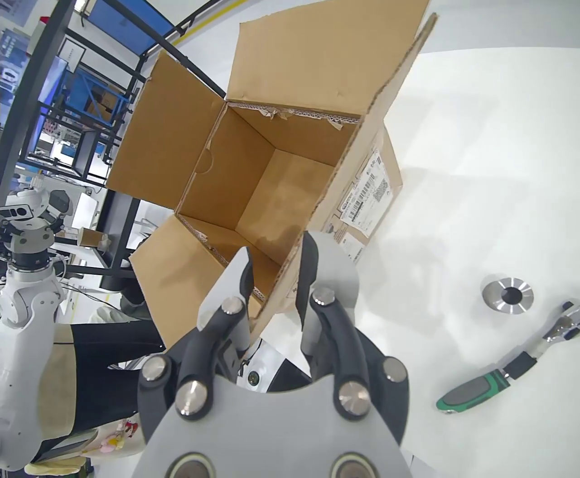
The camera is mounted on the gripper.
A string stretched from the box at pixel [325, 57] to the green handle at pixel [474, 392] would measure 42.7 cm.
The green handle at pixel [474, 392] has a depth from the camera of 24.1 cm.
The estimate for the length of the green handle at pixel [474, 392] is 8.5 cm.
